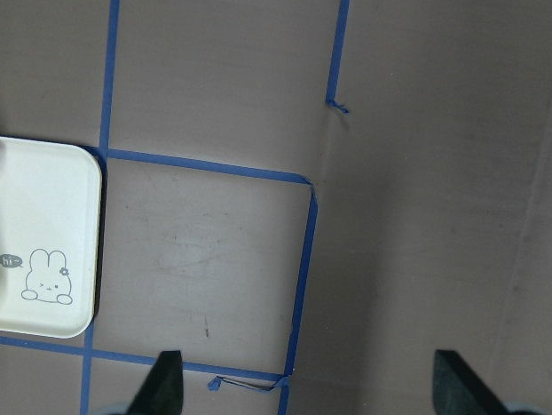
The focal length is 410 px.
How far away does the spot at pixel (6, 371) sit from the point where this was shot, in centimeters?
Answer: 49.7 cm
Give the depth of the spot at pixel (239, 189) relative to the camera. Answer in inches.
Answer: 18.2 in
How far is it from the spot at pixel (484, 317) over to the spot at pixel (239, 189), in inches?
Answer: 12.6 in
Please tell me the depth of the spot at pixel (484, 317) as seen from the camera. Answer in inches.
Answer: 18.8 in
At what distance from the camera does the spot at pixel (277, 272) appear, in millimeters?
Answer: 474 mm
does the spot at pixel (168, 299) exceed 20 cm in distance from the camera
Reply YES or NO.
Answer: YES
